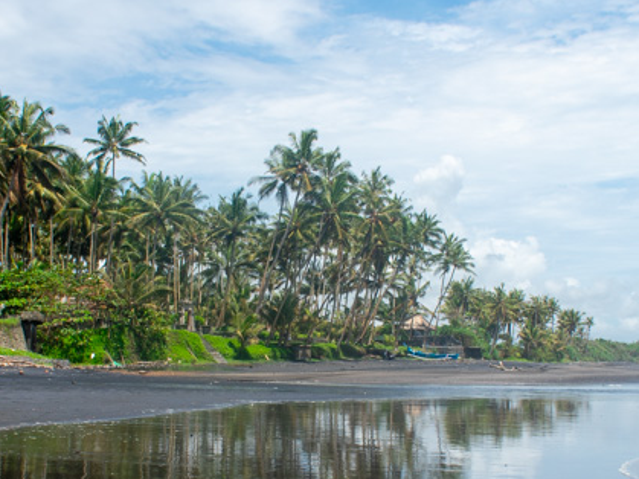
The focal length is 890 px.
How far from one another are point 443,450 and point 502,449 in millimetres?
1122

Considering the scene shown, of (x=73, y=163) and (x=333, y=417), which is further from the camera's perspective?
(x=73, y=163)

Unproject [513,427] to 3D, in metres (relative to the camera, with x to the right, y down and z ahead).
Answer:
(4.35, 4.25, 19.96)

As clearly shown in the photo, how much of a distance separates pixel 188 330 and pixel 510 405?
4485 centimetres

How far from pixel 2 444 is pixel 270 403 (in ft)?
48.9

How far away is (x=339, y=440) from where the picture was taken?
1666 cm

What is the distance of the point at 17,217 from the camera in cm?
6328

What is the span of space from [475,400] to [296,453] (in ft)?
64.1

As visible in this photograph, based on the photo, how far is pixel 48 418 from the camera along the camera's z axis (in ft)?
63.2

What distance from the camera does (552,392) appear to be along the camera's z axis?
40.4m

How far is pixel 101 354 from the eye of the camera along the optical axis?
53420 millimetres

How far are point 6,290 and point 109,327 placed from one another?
656 cm

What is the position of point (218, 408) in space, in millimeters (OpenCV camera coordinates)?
(-2877, 4824, 25099)

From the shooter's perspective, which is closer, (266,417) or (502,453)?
(502,453)

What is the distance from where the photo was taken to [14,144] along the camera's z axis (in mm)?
54488

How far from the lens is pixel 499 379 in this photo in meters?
60.1

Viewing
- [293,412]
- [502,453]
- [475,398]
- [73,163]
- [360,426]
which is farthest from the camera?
[73,163]

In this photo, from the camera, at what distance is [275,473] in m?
11.8

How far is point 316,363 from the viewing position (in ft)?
253

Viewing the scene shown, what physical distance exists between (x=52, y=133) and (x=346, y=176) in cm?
2693

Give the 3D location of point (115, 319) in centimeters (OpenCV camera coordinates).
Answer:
(-1277, 504, 5520)

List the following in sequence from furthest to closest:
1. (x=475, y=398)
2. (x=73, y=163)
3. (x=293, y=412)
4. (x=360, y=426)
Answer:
(x=73, y=163) → (x=475, y=398) → (x=293, y=412) → (x=360, y=426)
